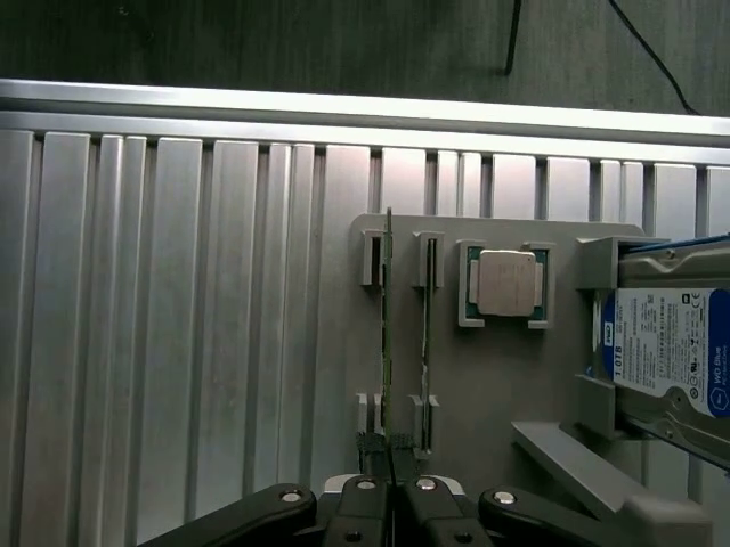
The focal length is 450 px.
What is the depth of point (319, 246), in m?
0.317
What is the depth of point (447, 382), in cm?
30.8
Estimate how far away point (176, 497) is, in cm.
30.8
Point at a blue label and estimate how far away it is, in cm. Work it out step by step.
Pixel: (719, 327)
Edge pixels: (718, 290), (718, 416)
Size in the image = 416 - 290 = 126 px
Actual size ~ 5.7 cm
Distance = focal length * actual size / size in the image = 450 * 5.7 / 126 = 20.4 cm
